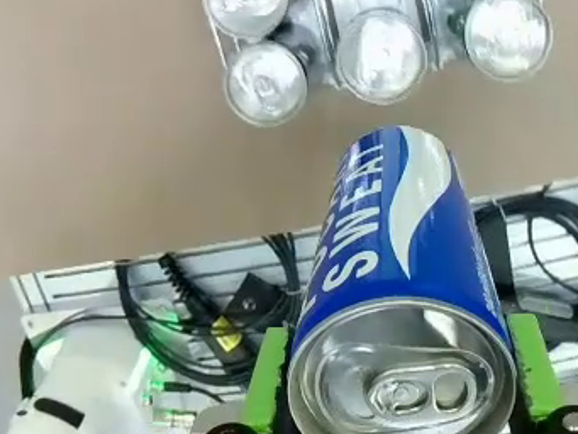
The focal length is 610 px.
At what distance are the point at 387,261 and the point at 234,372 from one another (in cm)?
65.7

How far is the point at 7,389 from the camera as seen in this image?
6.425ft

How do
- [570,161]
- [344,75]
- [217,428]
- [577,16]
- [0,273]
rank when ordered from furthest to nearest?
[0,273] → [570,161] → [577,16] → [344,75] → [217,428]

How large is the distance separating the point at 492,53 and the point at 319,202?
237 mm

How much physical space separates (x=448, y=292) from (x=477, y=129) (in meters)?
0.401

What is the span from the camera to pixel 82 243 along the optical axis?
586 mm

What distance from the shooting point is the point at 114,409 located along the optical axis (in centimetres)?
69.2

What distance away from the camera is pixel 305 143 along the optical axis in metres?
0.516

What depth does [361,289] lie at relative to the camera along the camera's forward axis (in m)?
0.124

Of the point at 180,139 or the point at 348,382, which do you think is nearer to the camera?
the point at 348,382

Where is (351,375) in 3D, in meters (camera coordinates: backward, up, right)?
(-0.124, -0.033, 0.013)

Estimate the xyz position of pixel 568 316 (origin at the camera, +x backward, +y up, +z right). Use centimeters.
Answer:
(-66.4, -12.0, 32.6)

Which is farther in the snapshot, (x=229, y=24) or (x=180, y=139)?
(x=180, y=139)

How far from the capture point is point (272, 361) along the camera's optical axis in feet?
0.444

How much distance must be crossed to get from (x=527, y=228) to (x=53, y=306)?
0.621m

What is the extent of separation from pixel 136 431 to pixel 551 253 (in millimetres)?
554

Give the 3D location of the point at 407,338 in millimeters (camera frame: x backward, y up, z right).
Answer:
(-122, -25, 24)

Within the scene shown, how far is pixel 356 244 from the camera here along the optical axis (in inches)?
5.59

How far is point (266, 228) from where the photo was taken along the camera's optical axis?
55.1 cm

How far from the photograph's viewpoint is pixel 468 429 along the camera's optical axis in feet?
0.407

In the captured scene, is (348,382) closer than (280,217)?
Yes

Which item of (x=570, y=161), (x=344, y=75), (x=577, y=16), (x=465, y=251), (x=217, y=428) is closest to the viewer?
(x=217, y=428)

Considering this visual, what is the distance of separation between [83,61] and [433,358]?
47.6 cm
